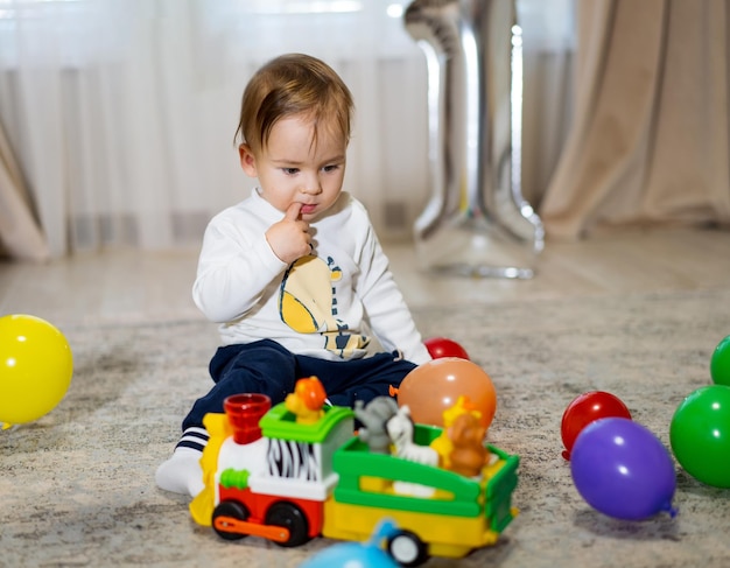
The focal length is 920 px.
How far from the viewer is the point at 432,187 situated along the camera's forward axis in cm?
296

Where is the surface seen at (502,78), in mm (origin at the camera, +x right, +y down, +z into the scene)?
(357, -535, 2406)

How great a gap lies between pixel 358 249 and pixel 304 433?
1.60 ft

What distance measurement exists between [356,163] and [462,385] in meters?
1.83

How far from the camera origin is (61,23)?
2736 millimetres

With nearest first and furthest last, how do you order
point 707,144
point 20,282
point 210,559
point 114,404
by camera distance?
1. point 210,559
2. point 114,404
3. point 20,282
4. point 707,144

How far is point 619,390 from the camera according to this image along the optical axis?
5.14 ft

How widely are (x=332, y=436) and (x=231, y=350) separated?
39 cm

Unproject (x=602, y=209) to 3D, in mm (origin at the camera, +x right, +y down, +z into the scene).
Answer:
(790, -248, 3070)

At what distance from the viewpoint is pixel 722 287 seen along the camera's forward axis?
2.28 metres

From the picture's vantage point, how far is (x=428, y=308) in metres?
2.16

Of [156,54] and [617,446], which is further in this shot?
[156,54]

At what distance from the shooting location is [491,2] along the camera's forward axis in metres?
2.35

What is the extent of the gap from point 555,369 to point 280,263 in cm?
66

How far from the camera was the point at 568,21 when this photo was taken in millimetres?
3045

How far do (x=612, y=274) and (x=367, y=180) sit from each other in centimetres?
86

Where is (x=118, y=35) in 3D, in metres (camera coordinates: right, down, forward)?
(-0.74, -0.75, 2.77)

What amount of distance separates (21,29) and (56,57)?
0.12 m

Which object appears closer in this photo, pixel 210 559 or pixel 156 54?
pixel 210 559

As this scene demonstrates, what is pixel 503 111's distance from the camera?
242 cm

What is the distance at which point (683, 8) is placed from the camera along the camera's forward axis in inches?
116

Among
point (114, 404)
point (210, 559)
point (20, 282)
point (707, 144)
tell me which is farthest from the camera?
point (707, 144)
